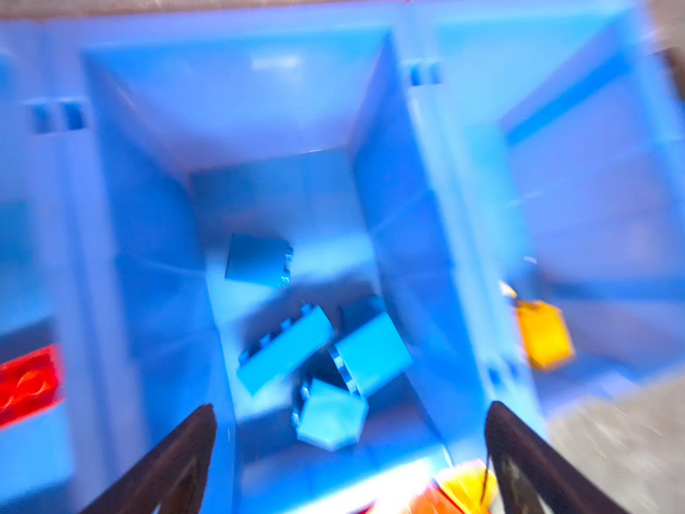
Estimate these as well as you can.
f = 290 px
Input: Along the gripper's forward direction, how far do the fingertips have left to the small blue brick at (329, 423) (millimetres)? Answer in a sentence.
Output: Along the tool axis, the small blue brick at (329, 423) sits beyond the tool tip by 57 mm.
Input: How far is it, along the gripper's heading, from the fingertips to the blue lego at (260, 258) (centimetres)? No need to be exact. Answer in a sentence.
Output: The along-axis distance from the fingertips to the blue lego at (260, 258) works out to 12 cm.
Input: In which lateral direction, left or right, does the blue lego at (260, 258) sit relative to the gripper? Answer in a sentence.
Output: With the gripper as reference, the blue lego at (260, 258) sits to the left.
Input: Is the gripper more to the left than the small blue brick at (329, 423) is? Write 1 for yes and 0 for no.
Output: 0
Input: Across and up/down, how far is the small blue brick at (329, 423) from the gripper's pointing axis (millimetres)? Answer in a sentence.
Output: The in-plane displacement from the gripper axis to the small blue brick at (329, 423) amounts to 14 mm left and 87 mm down.
